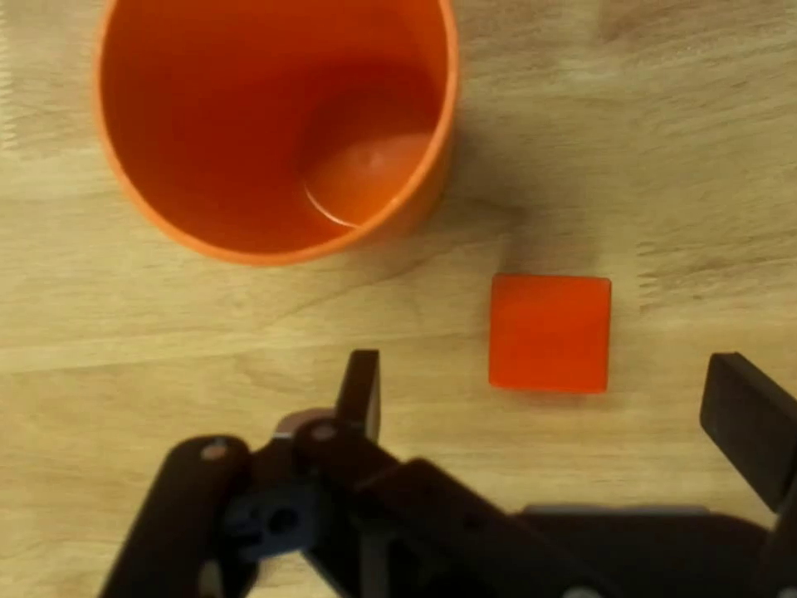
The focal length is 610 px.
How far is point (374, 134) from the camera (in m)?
0.200
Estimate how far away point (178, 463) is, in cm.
10.4
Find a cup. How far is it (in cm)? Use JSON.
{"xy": [275, 100], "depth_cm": 18.6}
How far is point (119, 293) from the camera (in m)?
0.220
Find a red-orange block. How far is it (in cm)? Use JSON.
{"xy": [551, 310], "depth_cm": 17.1}
